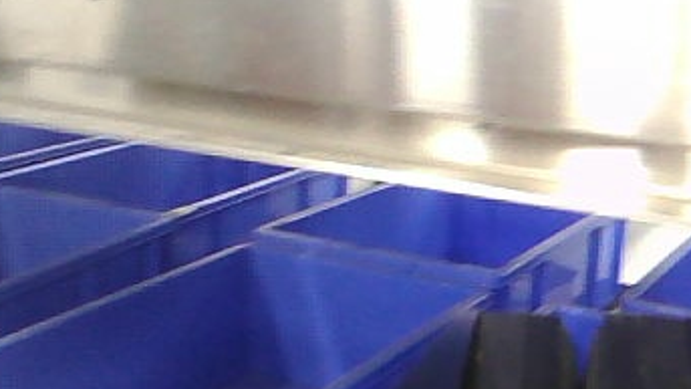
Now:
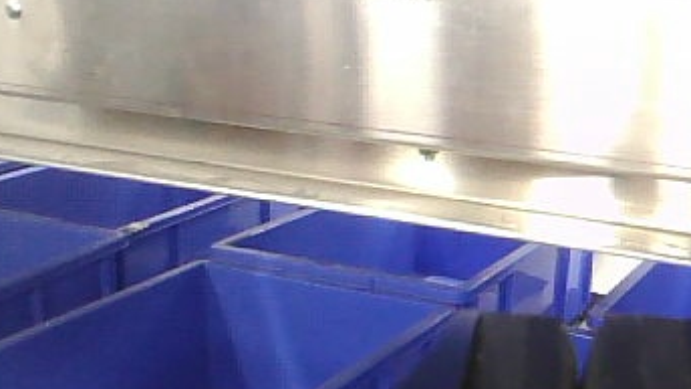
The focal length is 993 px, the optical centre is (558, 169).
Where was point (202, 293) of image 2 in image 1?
[244, 276]
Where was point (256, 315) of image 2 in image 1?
[297, 298]
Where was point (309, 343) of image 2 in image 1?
[347, 326]
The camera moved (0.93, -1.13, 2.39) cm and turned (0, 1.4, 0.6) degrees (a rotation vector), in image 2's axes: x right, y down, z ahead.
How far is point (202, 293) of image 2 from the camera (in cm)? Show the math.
In image 1: (244, 276)
Lens distortion: small
With the camera's turn undone = (244, 276) rotated by (0, -1.4, -0.6) degrees = (218, 280)
Disparity in x = 218 − 202 = 16 px
Pixels from centre = 218 − 558 = -340 px
Depth = (focal length × move right − pixels from centre × move ahead) ÷ disparity = (993 × 0.93 − (-340) × 2.39) ÷ 16 = (923.49 − (-812.6)) ÷ 16 = 1736.09 ÷ 16 = 108.5 cm
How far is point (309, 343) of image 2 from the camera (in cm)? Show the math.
In image 1: (347, 326)
Lens distortion: small
With the camera's turn undone = (347, 326) rotated by (0, -1.4, -0.6) degrees = (323, 329)
Disparity in x = 323 − 309 = 14 px
Pixels from centre = 323 − 558 = -235 px
Depth = (focal length × move right − pixels from centre × move ahead) ÷ disparity = (993 × 0.93 − (-235) × 2.39) ÷ 14 = (923.49 − (-561.65)) ÷ 14 = 1485.14 ÷ 14 = 106.1 cm
